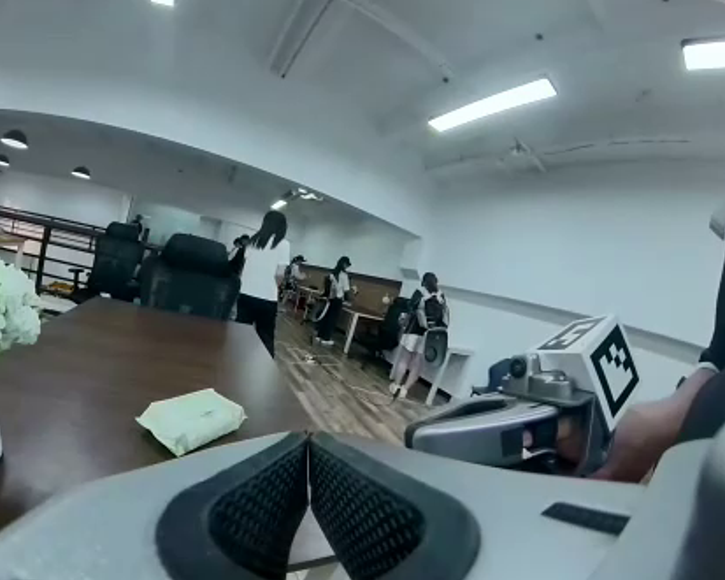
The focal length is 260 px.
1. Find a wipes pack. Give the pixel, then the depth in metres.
<195, 419>, 0.36 meters
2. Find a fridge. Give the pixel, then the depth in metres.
no fridge in this image
